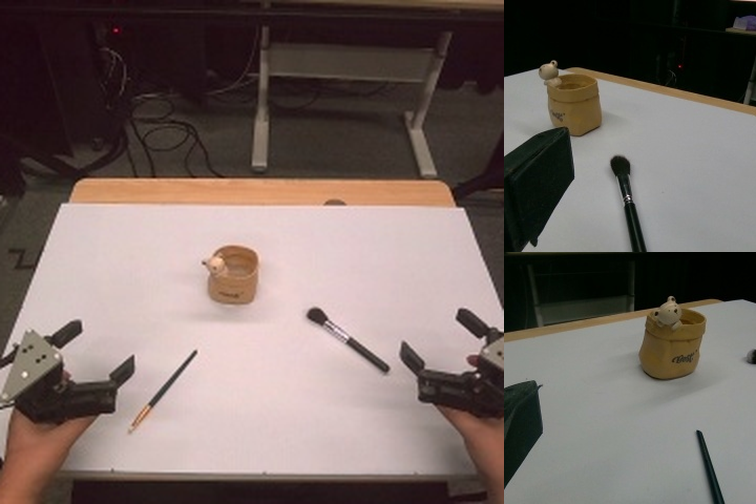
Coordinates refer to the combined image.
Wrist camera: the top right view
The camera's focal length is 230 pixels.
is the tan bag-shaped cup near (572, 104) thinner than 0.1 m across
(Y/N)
Y
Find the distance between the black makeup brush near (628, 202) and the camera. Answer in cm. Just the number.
22.5
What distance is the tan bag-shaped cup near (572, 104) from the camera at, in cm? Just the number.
32.5
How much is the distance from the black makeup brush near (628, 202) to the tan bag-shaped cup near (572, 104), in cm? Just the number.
17.3
